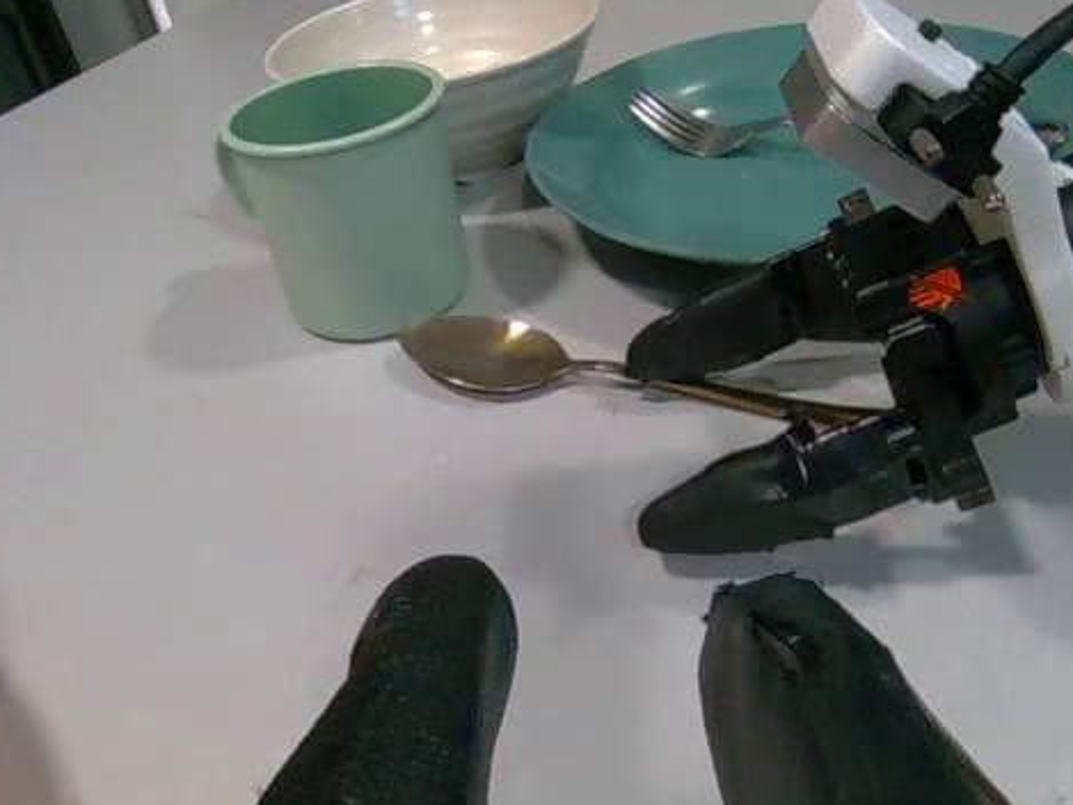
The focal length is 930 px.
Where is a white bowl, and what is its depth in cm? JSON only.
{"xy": [504, 40], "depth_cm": 48.4}
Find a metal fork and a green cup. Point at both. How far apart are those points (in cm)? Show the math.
Metal fork: pixel (708, 138), depth ≈ 42.6 cm
Green cup: pixel (335, 161), depth ≈ 30.9 cm
Gap in the image plane ≈ 15.9 cm
Depth gap = 42.6 − 30.9 = 11.7 cm
Straight-line distance = √(gap in the image plane² + depth gap²) = √(15.9² + 11.7²) = 19.7 cm
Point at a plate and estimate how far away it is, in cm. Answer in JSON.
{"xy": [742, 206], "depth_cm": 39.0}
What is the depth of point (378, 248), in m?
0.34
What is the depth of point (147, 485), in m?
0.32
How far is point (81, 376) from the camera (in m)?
0.38
